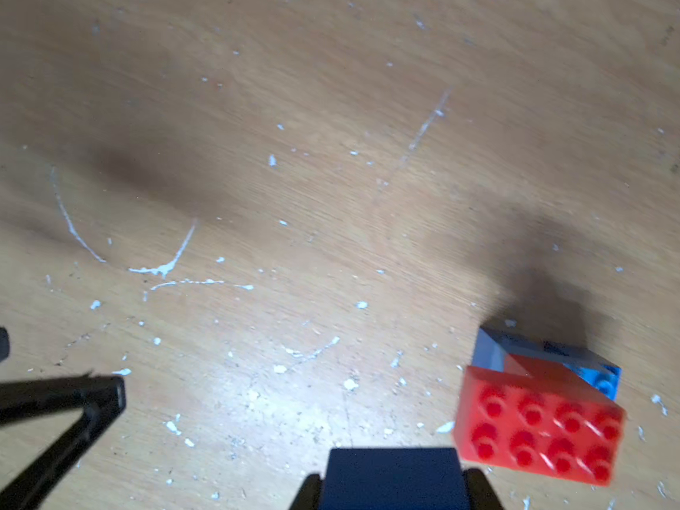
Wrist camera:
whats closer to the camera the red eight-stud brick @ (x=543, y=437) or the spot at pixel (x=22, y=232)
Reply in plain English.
The red eight-stud brick @ (x=543, y=437) is closest.

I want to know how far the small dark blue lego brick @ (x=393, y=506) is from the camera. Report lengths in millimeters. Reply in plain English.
Close to 71 mm.

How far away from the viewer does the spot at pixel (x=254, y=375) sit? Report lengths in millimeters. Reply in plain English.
Looks like 275 mm.

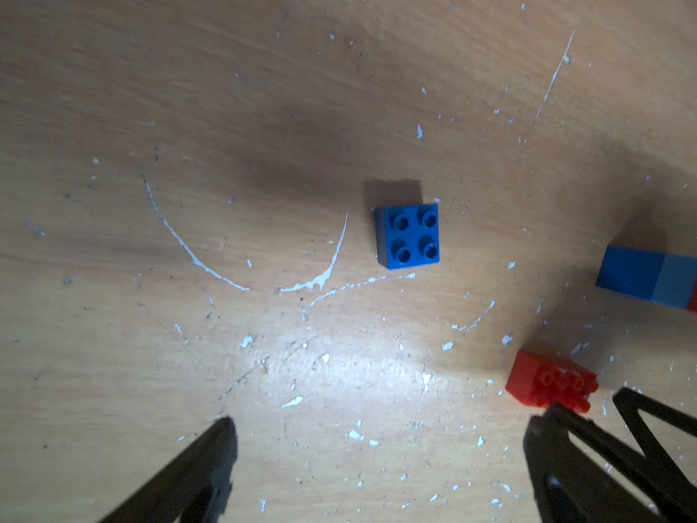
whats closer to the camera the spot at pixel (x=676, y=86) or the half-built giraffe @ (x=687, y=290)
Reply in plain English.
The half-built giraffe @ (x=687, y=290) is closest.

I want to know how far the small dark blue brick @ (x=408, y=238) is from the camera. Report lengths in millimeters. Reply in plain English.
Close to 158 mm.

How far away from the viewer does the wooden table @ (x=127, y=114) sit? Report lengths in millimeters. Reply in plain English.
Looks like 141 mm.

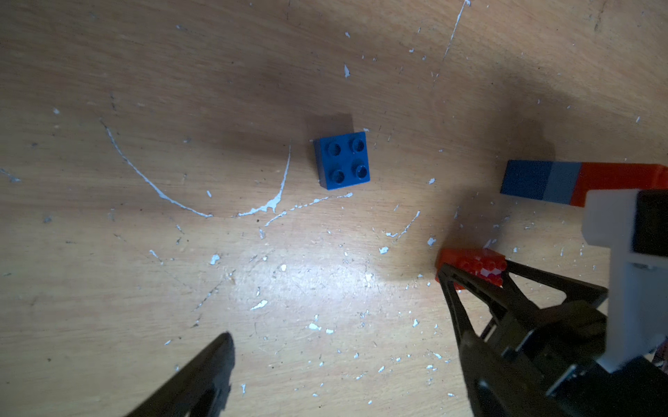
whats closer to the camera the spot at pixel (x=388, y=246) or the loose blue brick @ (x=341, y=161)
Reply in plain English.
The loose blue brick @ (x=341, y=161) is closest.

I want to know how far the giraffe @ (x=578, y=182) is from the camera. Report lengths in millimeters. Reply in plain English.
Close to 177 mm.

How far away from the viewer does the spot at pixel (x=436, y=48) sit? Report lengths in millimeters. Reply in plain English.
Looks like 181 mm.

